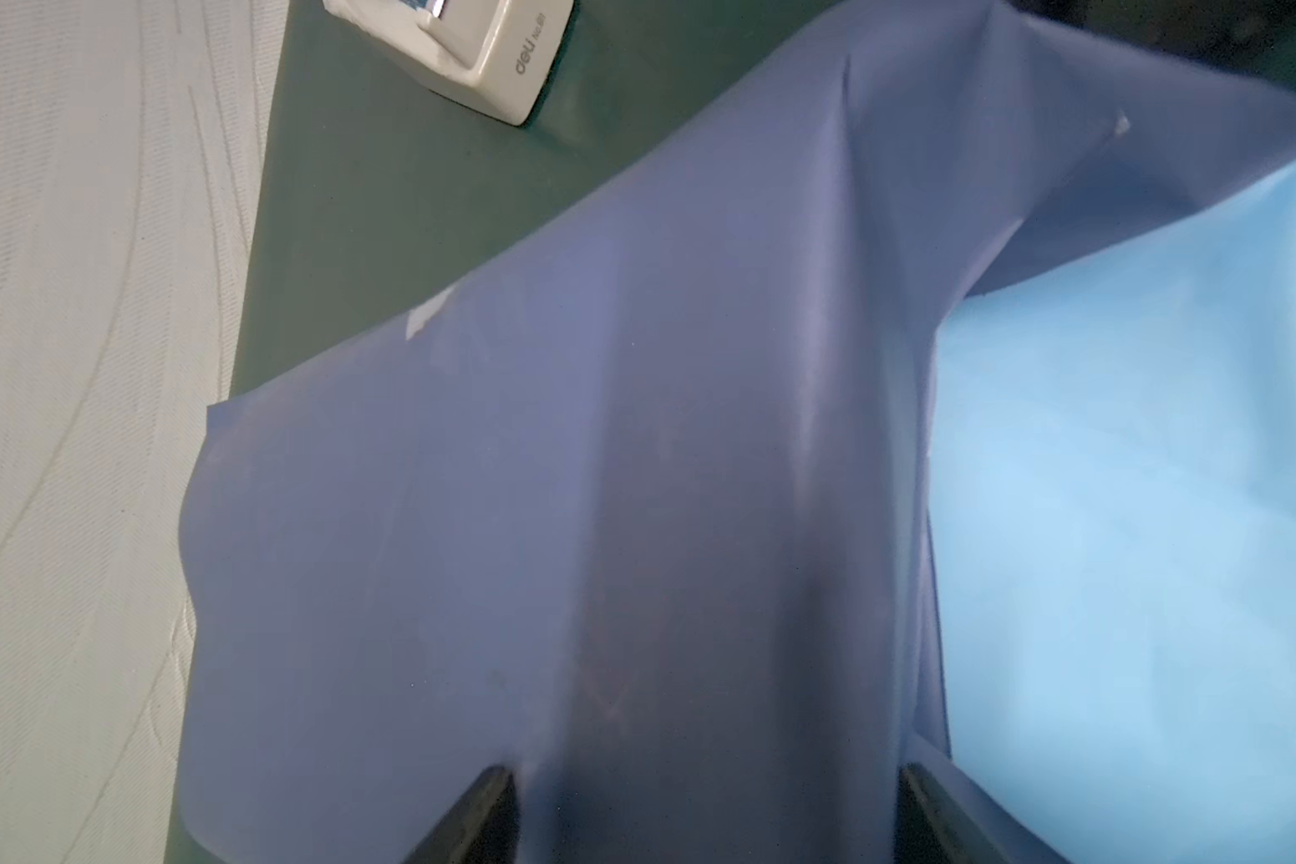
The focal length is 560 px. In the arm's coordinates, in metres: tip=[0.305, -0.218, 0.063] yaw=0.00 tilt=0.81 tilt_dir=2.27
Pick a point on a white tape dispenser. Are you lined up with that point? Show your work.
White tape dispenser: at (467, 43)
Where the gripper would land if lowered vertically: (701, 809)
Error right in the picture: about -0.119 m
Error up in the picture: about 0.214 m
Picture right, in the arm's axes = (cos(yaw), sin(yaw)) = (cos(0.00), sin(0.00)) = (1.000, 0.000)
Picture up, in the arm's axes = (-sin(yaw), cos(yaw)) = (0.000, 1.000)
Move = error right * picture right + error up * picture up = -0.119 * (1.000, 0.000) + 0.214 * (0.000, 1.000) = (-0.119, 0.214) m
Target = tip + move = (0.305, -0.218) + (-0.119, 0.214) = (0.186, -0.004) m
Distance to move = sqrt((-0.119)^2 + 0.214^2) = 0.245 m
Lined up (within 0.02 m)? 0.245 >= 0.02, so no
